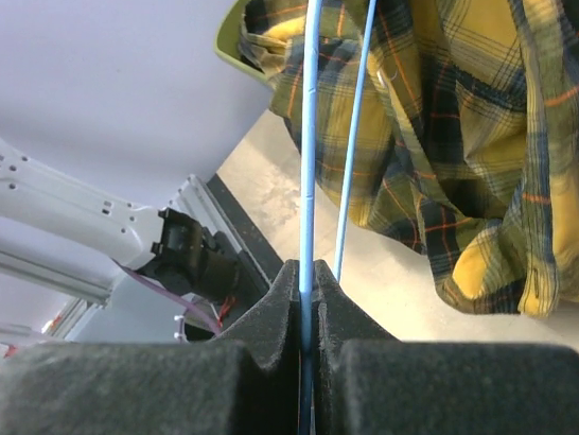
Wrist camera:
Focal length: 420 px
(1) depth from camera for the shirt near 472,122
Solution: about 10.8 in
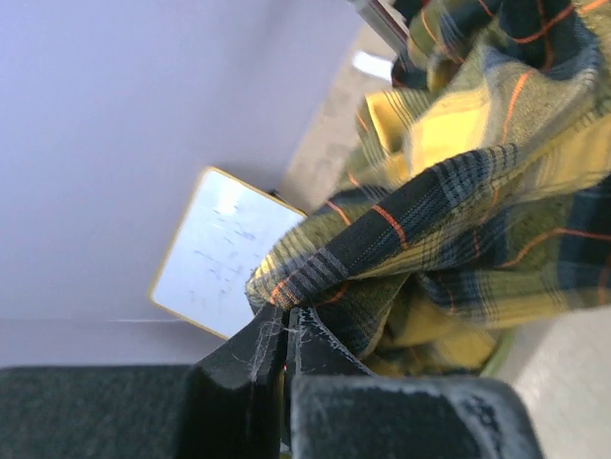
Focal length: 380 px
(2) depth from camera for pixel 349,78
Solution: about 28.7 in
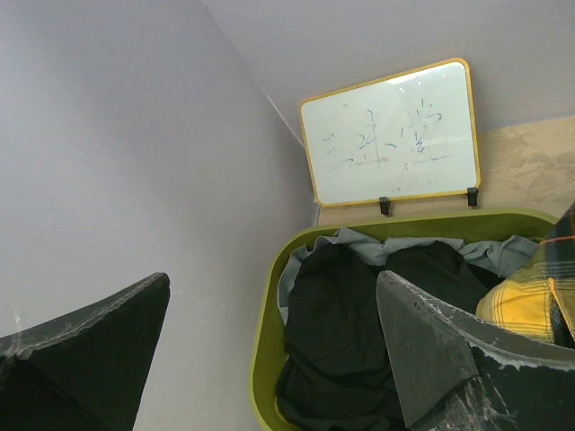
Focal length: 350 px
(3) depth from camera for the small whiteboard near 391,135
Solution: about 23.8 in
